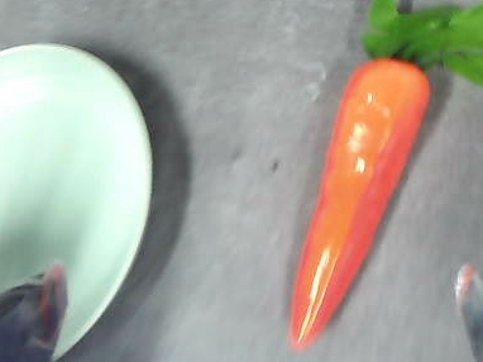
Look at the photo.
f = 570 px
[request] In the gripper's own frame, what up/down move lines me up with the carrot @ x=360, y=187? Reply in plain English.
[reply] Move the gripper 1.1 inches down.
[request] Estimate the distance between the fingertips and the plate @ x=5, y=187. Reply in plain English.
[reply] Roughly 11.0 inches.
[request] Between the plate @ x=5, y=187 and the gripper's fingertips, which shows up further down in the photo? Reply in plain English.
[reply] The gripper's fingertips are further down in the photo.
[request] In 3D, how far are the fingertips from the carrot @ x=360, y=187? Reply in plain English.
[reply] I estimate 5.2 inches.
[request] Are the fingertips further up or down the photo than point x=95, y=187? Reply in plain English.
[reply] In the photo, the fingertips appear further down.
